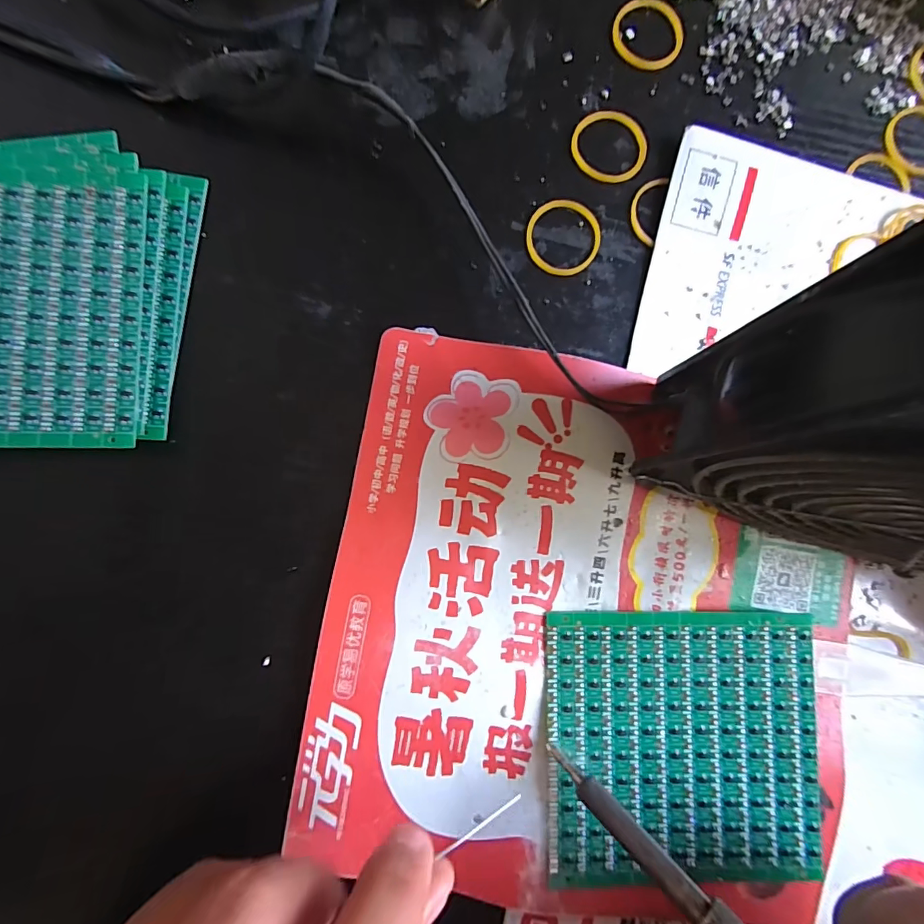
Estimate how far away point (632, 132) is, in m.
0.19
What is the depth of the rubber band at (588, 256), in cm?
18.6
